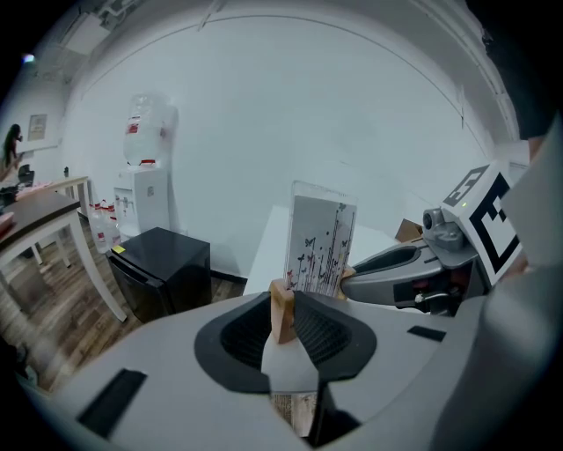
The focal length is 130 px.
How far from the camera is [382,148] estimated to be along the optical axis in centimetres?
65.6

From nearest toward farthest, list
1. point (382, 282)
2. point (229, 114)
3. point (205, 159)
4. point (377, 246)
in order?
1. point (382, 282)
2. point (377, 246)
3. point (229, 114)
4. point (205, 159)

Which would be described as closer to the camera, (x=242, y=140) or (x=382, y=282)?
(x=382, y=282)

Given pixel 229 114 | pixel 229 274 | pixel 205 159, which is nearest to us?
pixel 229 114

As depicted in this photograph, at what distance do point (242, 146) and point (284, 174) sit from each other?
303 millimetres

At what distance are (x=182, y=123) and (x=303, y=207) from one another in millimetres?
1074

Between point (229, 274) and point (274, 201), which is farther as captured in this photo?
point (229, 274)

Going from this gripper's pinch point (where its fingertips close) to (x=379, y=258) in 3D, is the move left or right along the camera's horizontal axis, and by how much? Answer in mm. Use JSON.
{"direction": "right", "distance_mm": 115}

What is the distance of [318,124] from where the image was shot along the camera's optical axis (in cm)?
63.6

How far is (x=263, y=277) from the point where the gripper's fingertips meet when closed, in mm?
103

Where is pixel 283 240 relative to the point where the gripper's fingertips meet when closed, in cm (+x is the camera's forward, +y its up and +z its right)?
(21.9, 1.8, -0.2)

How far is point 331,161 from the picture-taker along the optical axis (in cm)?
71.3

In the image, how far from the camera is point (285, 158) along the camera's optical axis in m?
0.719

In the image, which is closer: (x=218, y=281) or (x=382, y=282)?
(x=382, y=282)

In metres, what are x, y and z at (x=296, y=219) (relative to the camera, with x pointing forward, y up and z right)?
(0.102, 0.005, 0.012)

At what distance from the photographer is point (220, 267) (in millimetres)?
1033

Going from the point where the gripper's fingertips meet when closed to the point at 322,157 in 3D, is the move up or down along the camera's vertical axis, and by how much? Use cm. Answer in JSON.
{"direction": "up", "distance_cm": 45.3}

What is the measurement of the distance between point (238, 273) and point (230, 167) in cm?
81.3

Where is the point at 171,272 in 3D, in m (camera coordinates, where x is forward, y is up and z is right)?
(0.434, -0.190, -0.443)

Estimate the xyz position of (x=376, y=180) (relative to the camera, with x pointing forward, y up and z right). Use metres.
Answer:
(0.734, 0.299, 0.626)

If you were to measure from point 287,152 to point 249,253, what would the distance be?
0.729m

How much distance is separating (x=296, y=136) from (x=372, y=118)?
0.507 metres

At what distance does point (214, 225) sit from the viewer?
890 millimetres

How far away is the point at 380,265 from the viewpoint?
0.459 feet

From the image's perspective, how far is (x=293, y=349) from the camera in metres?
0.125

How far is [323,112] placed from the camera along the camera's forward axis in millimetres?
606

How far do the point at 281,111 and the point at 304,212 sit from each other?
2.681 ft
